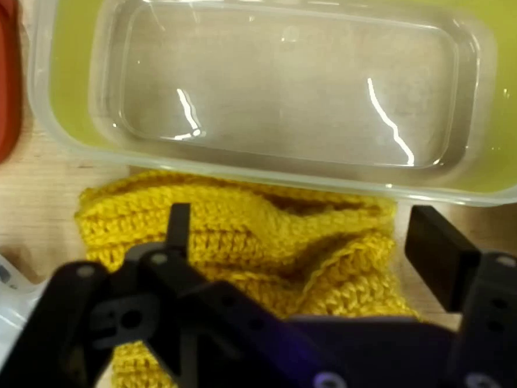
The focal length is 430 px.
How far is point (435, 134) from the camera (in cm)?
25.0
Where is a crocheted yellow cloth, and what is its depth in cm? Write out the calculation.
Location: (234, 247)
Edges: (78, 226), (388, 264)
Apparent size = √((388 - 78)² + (264 - 226)²) = 312 px
Actual size ≈ 16.4 cm
Distance from the camera = focal length · actual size / apparent size = 430 · 16.4 / 312 = 22.6 cm
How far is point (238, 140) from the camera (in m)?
0.257
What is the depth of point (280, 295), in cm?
21.2
